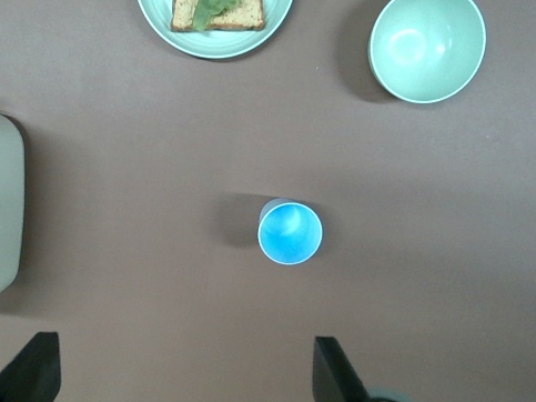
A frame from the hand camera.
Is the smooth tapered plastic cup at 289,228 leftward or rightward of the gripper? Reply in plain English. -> I'd say right.
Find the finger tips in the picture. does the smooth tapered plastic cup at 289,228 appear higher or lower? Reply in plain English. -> The smooth tapered plastic cup at 289,228 is higher in the picture.
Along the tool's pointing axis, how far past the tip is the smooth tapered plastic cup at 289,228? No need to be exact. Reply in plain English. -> Roughly 420 millimetres ahead of the tips.
